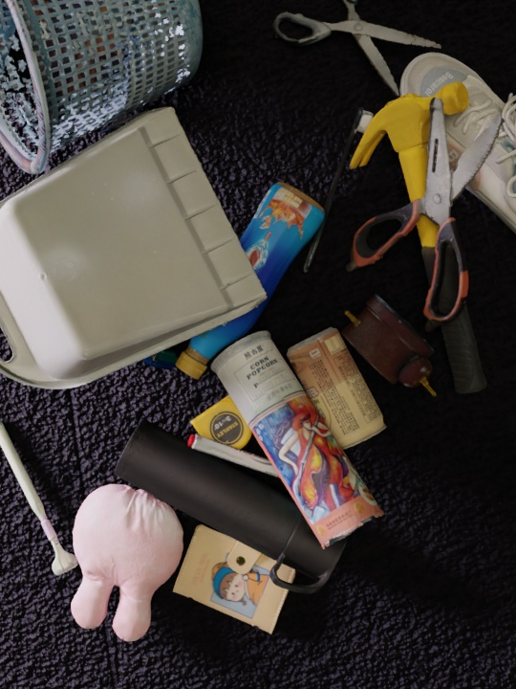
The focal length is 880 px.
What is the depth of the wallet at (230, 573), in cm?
93.6
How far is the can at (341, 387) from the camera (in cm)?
89.9
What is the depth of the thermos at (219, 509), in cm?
90.5
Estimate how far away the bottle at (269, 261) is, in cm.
91.1
